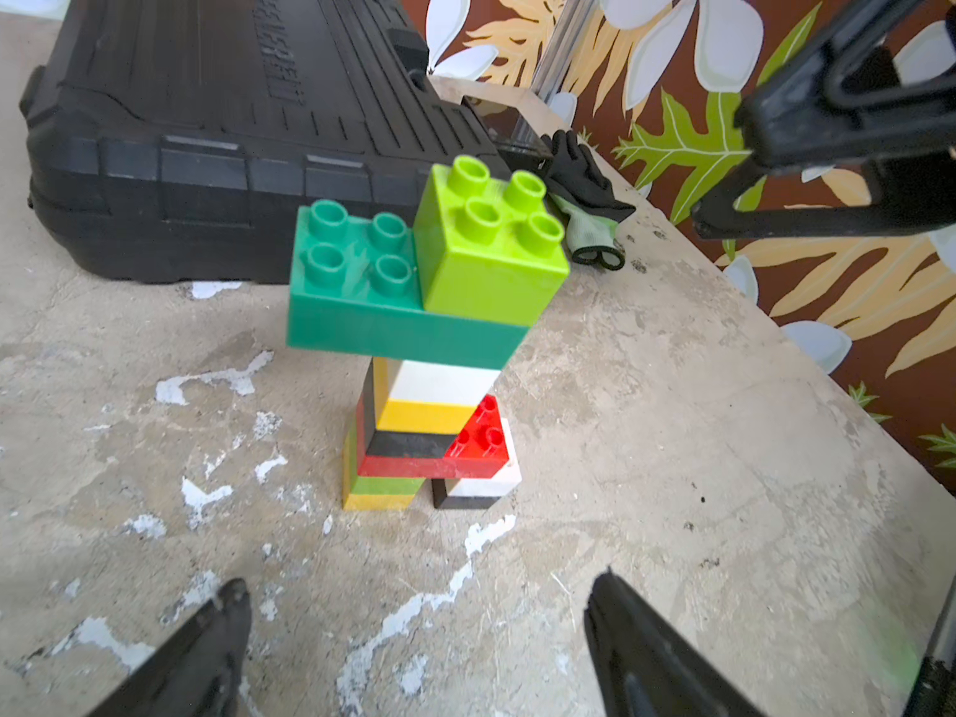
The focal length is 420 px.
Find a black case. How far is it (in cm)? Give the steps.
Position in the image: (208, 115)
Edge pixels: (27, 141), (489, 141)
Size in the image = 489 - 27 = 462 px
Actual size ≈ 26.0 cm
Distance from the camera = focal length × actual size / size in the image = 420 × 26.0 / 462 = 23.6 cm
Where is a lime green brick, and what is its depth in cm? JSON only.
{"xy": [493, 267], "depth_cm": 9.5}
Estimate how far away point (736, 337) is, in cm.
42.3
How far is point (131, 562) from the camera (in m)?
0.167
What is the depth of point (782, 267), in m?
0.516
